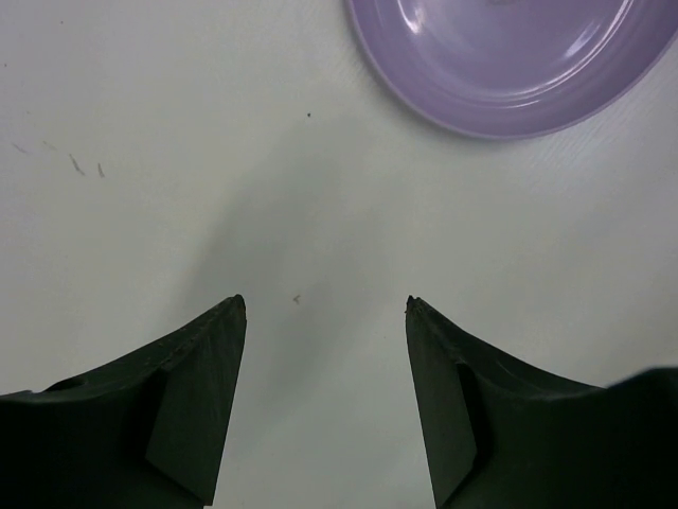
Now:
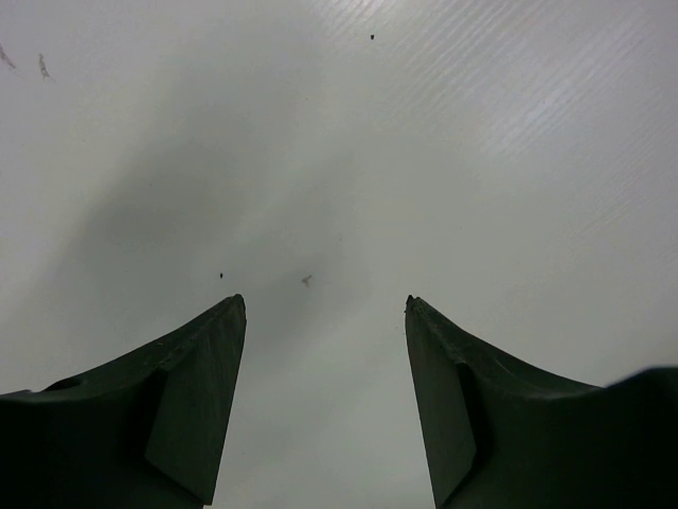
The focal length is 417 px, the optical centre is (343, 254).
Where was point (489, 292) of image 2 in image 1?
[450, 294]
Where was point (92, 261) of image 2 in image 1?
[141, 299]
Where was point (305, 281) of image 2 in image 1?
[296, 300]
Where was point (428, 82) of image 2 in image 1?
[356, 138]
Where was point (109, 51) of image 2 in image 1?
[138, 154]
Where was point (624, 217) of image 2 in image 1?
[552, 217]
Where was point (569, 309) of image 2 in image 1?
[528, 302]
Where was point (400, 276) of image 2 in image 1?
[370, 288]
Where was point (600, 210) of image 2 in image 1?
[528, 214]
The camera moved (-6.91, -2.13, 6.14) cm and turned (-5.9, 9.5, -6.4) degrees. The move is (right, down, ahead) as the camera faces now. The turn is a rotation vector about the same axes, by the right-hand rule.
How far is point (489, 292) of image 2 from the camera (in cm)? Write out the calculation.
Same point in image 1: (450, 294)
Lens distortion: small
With the camera's turn undone = (450, 294) rotated by (5.9, -9.5, 6.4) degrees = (376, 258)
Shift in x = 376 - 489 = -113 px
Pixels from centre = 376 - 343 = 33 px
Depth = (focal length × move right - pixels from centre × move ahead) / shift = (417 × (-6.91) - 33 × 6.14) / (-113) = (-2881.47 - 202.62) / (-113) = -3084.09 / (-113) = 27.3 cm
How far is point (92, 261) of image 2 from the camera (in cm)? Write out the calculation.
Same point in image 1: (141, 299)
Lens distortion: small
With the camera's turn undone = (141, 299) rotated by (5.9, -9.5, 6.4) degrees = (46, 229)
Shift in x = 46 - 92 = -46 px
Pixels from centre = 46 - 343 = -297 px
Depth = (focal length × move right - pixels from centre × move ahead) / shift = (417 × (-6.91) - (-297) × 6.14) / (-46) = (-2881.47 - (-1823.58)) / (-46) = -1057.89 / (-46) = 23.0 cm
